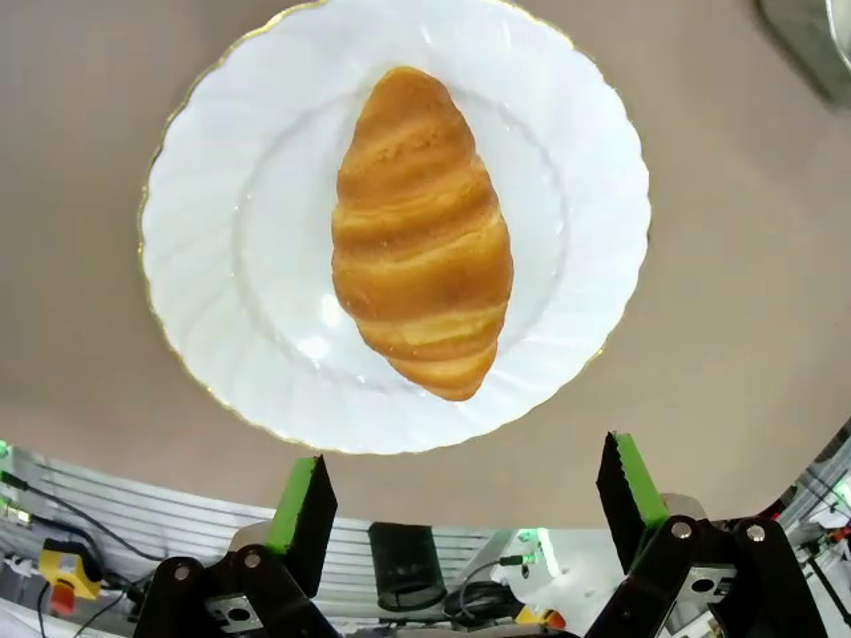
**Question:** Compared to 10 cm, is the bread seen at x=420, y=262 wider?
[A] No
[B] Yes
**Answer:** A

